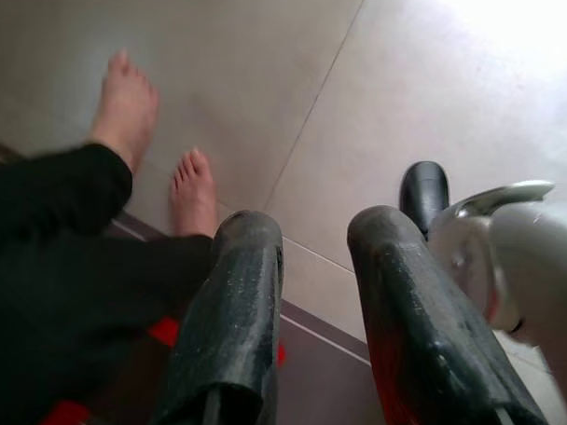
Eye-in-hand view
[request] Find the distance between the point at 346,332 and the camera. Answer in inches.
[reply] About 26.1 inches
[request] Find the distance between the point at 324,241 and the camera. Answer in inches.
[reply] About 26.3 inches
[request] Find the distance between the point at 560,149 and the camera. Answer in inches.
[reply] About 22.8 inches
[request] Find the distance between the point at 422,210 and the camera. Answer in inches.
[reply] About 22.2 inches
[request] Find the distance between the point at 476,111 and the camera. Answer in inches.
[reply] About 23.6 inches
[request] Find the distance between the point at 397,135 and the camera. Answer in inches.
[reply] About 24.7 inches
